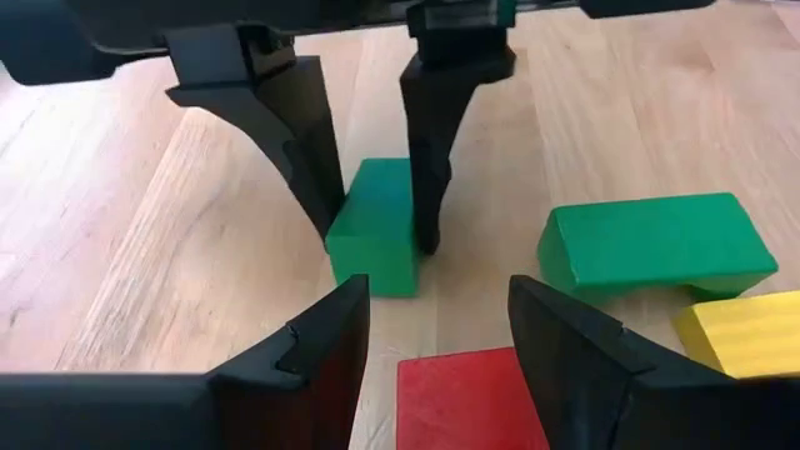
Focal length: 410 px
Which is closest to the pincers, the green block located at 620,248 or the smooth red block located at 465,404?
the smooth red block

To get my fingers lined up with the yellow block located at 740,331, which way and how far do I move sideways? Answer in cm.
right 9 centimeters

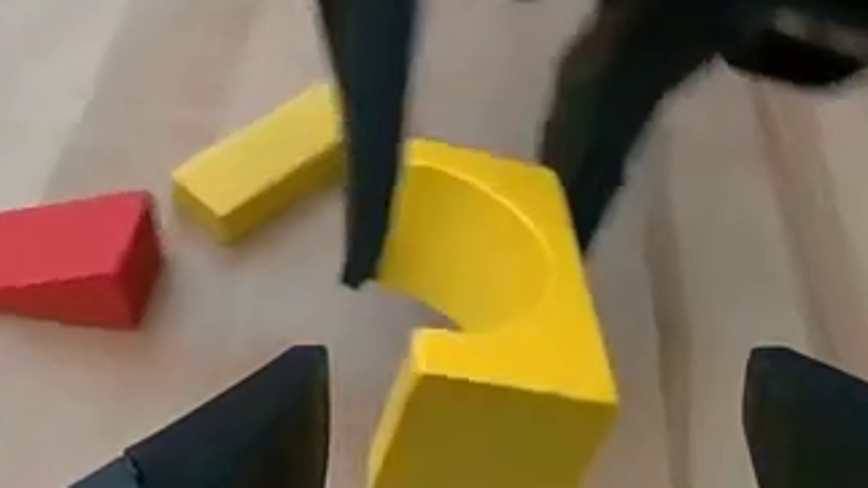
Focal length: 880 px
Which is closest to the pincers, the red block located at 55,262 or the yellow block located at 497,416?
the yellow block

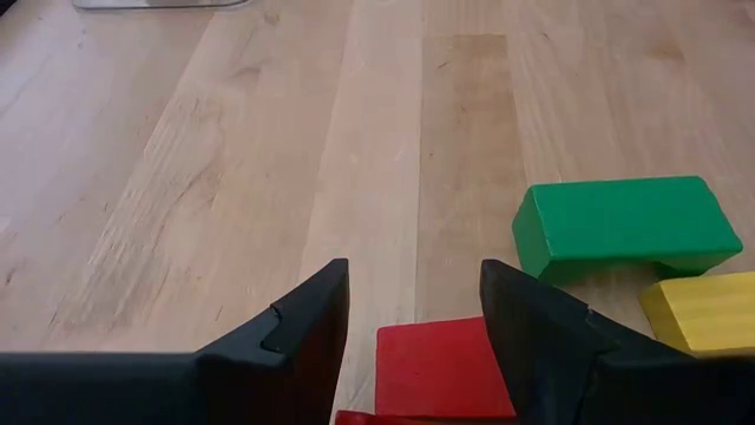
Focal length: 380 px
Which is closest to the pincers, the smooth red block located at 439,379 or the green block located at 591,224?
the smooth red block

